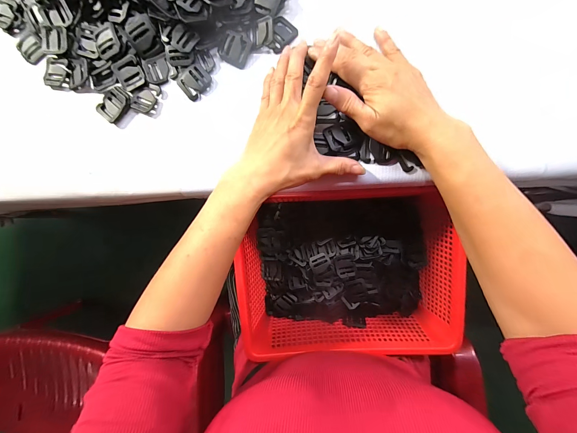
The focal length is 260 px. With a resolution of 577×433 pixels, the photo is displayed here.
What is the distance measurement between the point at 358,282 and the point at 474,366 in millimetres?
221

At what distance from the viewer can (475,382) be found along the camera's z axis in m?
0.399

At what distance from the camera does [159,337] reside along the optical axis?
239 millimetres

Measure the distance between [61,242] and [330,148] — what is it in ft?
4.263

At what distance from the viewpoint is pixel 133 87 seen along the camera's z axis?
0.303 m

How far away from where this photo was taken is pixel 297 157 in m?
0.254

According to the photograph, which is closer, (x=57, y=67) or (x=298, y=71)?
(x=298, y=71)

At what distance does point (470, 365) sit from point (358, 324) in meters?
0.185

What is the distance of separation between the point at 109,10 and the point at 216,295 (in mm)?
343

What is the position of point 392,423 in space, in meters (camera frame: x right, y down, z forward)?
(0.070, 0.139, 0.175)

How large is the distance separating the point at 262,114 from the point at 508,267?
26.8 centimetres

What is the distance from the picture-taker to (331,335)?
1.268 ft

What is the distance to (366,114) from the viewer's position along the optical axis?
24.9 centimetres

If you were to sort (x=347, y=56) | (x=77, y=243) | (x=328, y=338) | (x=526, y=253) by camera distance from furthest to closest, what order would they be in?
(x=77, y=243), (x=328, y=338), (x=347, y=56), (x=526, y=253)

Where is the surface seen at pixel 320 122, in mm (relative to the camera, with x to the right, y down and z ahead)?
(35, -105, 293)

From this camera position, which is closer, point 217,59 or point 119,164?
point 217,59

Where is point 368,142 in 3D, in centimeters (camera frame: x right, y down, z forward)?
(8.7, -8.0, 28.4)

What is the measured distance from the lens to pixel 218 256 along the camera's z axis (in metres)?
0.249

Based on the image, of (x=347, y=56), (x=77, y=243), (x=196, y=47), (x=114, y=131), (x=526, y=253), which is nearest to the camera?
(x=526, y=253)

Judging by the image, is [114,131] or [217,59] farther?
[114,131]

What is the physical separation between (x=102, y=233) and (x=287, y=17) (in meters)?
1.342

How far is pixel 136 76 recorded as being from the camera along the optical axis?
0.301 metres

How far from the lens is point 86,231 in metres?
1.181
